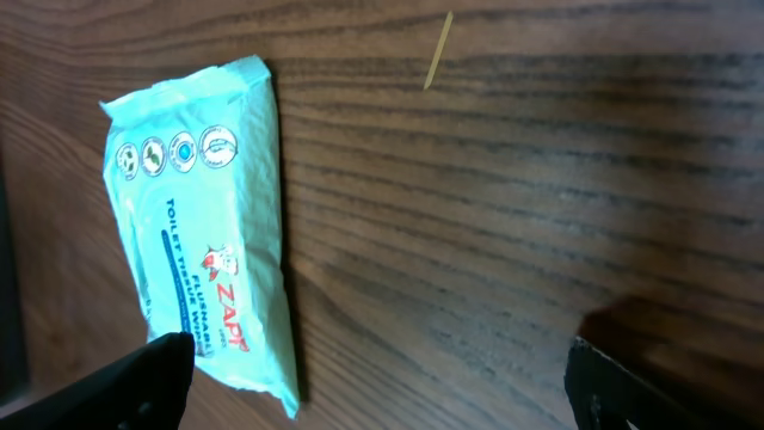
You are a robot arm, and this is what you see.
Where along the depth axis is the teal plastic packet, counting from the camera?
Approx. 5.3 inches
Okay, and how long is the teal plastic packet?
Approx. 4.5 inches
